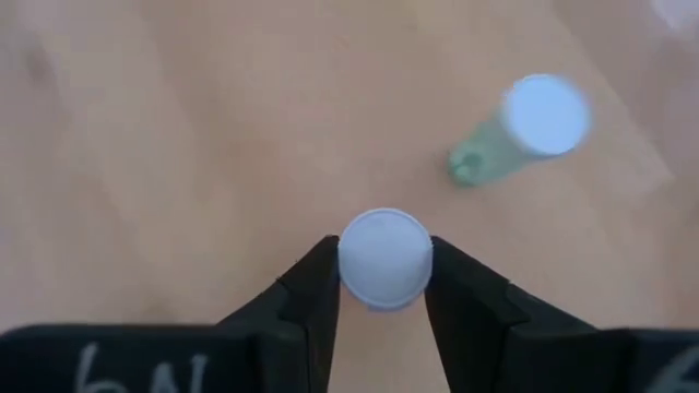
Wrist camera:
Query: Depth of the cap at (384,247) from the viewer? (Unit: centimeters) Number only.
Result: 9.5
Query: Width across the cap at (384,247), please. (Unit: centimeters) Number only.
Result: 2.5
